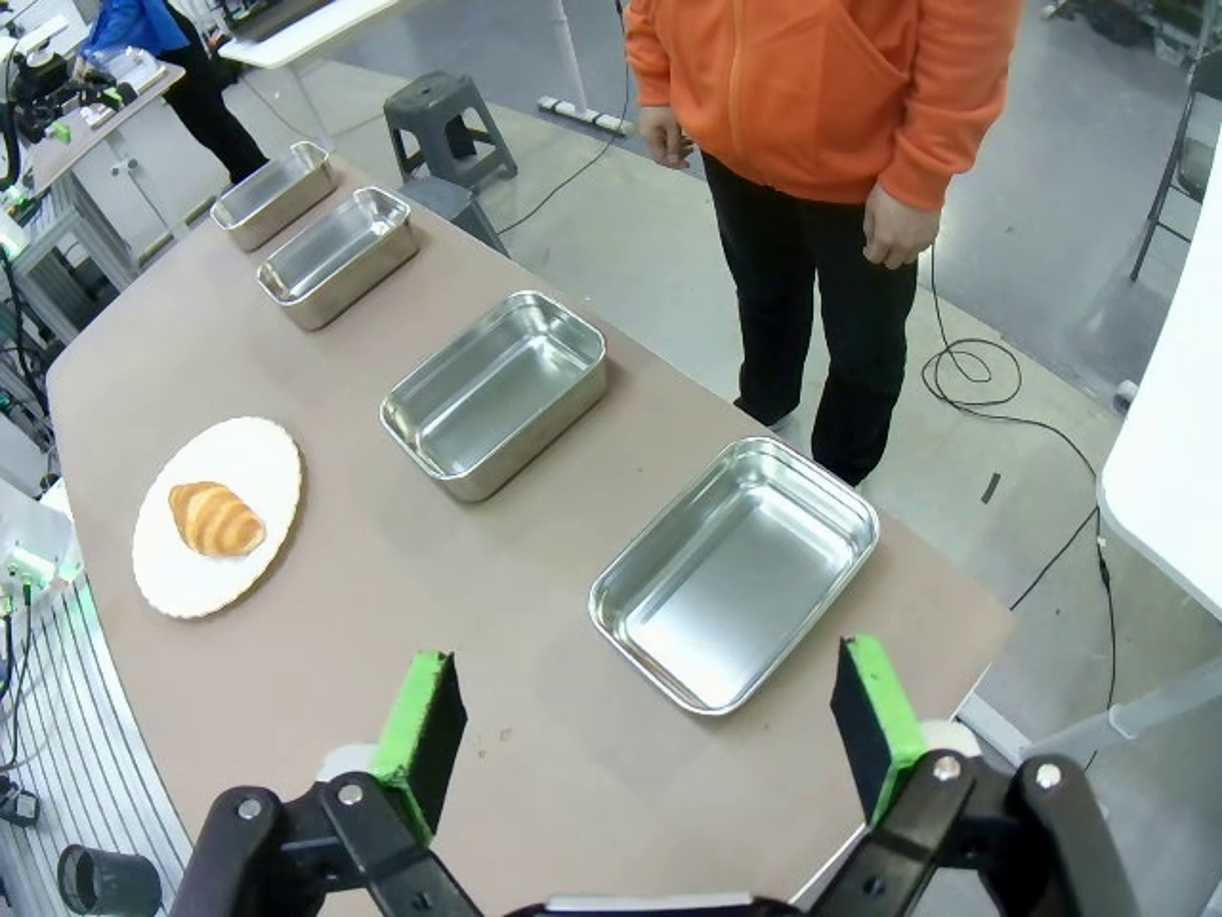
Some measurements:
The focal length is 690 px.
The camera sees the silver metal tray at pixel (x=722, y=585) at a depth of 0.49 metres.
